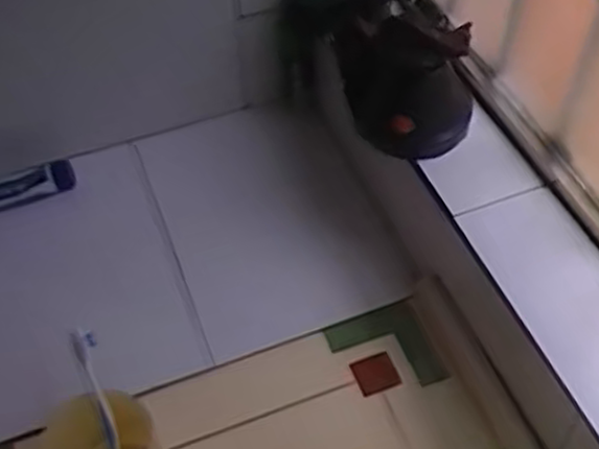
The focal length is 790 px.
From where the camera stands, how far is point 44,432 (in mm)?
712

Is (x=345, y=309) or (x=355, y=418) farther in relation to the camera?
(x=345, y=309)

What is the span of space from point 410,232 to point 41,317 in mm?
397

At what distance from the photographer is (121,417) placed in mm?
655

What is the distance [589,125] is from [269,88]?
39.4cm

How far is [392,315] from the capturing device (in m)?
0.78

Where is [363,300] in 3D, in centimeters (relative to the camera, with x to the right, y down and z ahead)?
(6.5, 7.8, 80.9)

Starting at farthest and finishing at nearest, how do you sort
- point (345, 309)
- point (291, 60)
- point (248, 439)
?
point (291, 60) > point (345, 309) > point (248, 439)

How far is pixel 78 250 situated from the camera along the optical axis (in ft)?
2.78

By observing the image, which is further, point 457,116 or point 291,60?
point 291,60

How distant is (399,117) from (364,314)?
0.20 meters

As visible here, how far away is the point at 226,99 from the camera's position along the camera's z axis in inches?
38.19

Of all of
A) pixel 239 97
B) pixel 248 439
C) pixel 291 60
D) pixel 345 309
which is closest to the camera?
pixel 248 439

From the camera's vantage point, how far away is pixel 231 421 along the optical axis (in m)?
0.71

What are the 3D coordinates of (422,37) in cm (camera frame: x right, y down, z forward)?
(10.5, -15.9, 67.2)

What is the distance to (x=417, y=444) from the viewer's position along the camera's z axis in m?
0.71

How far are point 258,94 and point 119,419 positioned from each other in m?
0.45

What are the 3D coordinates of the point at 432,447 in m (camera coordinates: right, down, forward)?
(0.118, 0.198, 0.703)

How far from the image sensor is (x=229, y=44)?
2.951 ft

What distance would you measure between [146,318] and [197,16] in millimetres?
337

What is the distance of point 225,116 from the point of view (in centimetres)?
93.8

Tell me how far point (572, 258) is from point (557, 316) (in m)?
0.05

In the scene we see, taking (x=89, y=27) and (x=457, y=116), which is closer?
(x=457, y=116)
